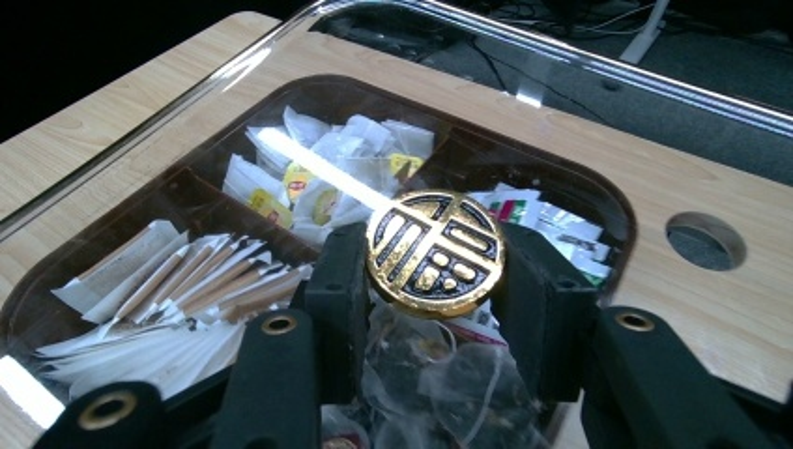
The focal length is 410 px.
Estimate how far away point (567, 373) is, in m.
0.073
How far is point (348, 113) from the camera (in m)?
0.311
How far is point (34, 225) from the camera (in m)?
0.309
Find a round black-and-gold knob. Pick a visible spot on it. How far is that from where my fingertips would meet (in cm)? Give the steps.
Where the fingertips would meet: pixel (427, 248), depth ≈ 11.2 cm
Round black-and-gold knob: pixel (432, 234), depth ≈ 9.3 cm
Ahead = object depth - fingertip depth = 9.3 - 11.2 = -1.9 cm
Right of the fingertips ≈ 0.0 cm
Down from the fingertips ≈ -0.4 cm
Straight-line distance = √(ahead² + right² + down²) = √((-1.9)² + 0.0² + (-0.4)²) = 1.9 cm
